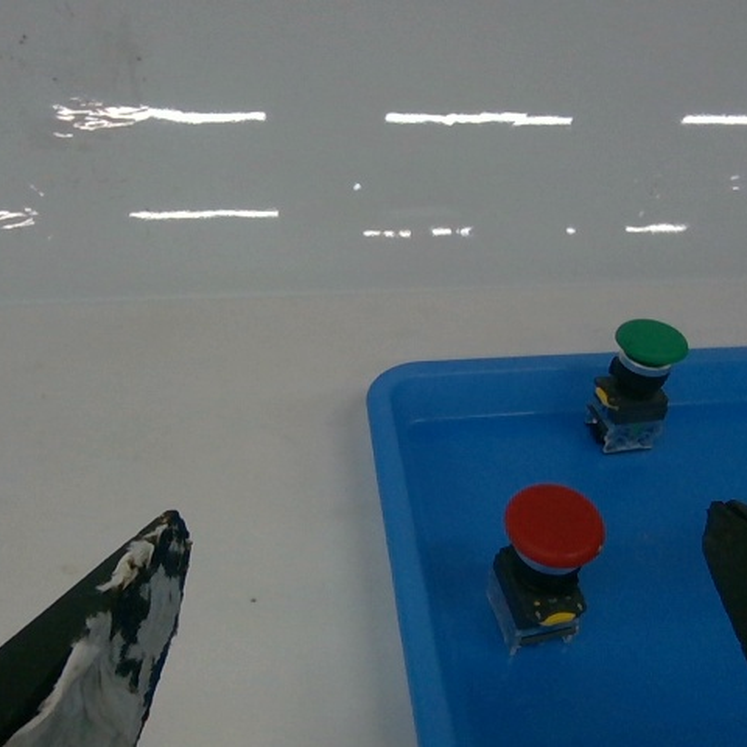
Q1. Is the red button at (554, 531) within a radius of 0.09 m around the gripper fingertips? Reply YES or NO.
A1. NO

